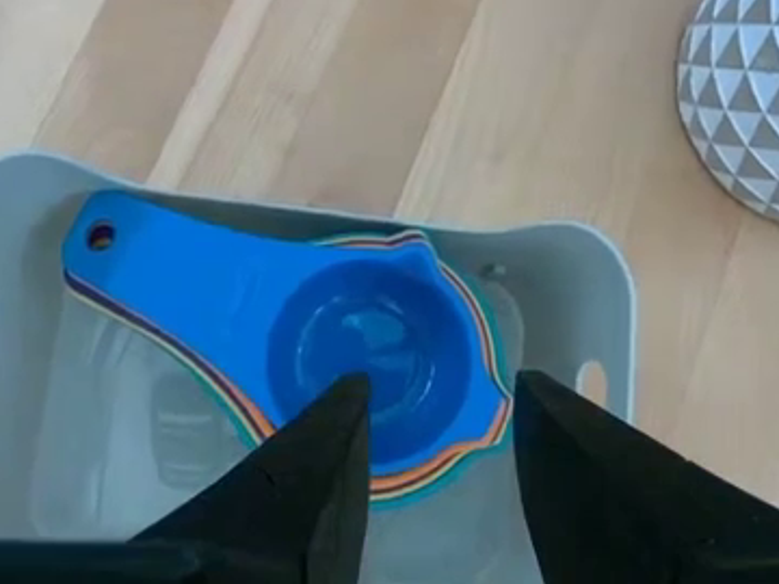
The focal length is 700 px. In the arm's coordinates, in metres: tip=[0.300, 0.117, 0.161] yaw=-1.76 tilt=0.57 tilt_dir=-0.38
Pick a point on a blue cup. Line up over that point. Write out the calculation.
Blue cup: at (368, 332)
Where the gripper would land: (351, 413)
Gap right in the picture ≈ 0.001 m
Gap up in the picture ≈ 0.024 m
Picture right, in the arm's axes = (cos(yaw), sin(yaw)) = (cos(-1.76), sin(-1.76)) = (-0.188, -0.982)
Picture up, in the arm's axes = (-sin(yaw), cos(yaw)) = (0.982, -0.188)
Move = gap right * picture right + gap up * picture up = 0.001 * (-0.188, -0.982) + 0.024 * (0.982, -0.188) = (0.023, -0.005) m
Goal = tip + move = (0.300, 0.117) + (0.023, -0.005) = (0.323, 0.112) m
Length of the move = sqrt(0.023^2 + (-0.005)^2) = 0.024 m
Already lined up (within 0.02 m)? 0.024 >= 0.02, so no
